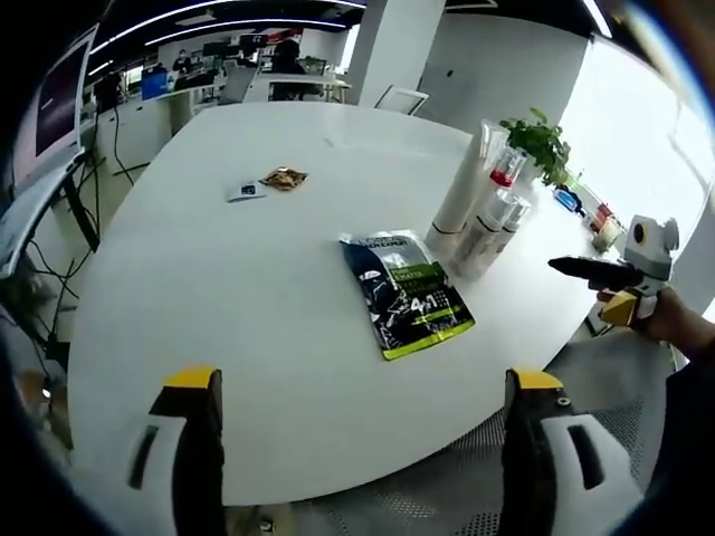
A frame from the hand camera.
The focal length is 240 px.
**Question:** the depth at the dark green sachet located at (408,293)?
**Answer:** Approx. 9.9 inches

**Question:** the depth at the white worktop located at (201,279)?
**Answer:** Approx. 8.2 inches

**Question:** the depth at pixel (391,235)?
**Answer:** Approx. 12.4 inches

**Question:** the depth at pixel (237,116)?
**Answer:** Approx. 23.4 inches

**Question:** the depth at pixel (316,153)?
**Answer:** Approx. 17.8 inches

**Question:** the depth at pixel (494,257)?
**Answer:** Approx. 11.1 inches

